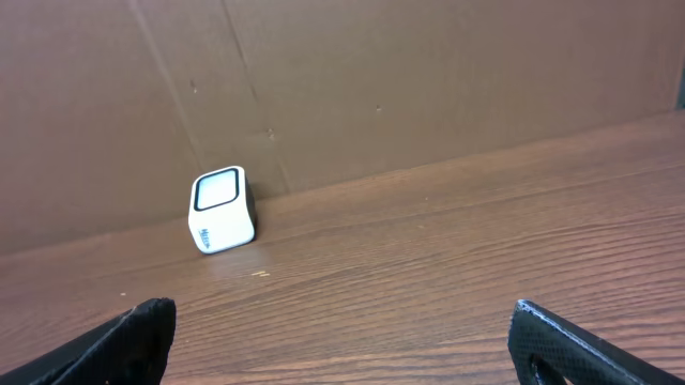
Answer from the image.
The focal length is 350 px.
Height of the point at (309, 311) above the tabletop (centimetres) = 0
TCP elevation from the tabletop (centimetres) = 19
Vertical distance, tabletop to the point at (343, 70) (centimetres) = 19
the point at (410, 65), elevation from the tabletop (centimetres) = 17
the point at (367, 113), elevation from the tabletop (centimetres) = 11
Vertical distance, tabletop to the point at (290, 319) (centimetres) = 0
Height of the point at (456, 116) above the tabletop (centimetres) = 7
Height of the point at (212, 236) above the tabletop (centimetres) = 3
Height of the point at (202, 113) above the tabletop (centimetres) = 18
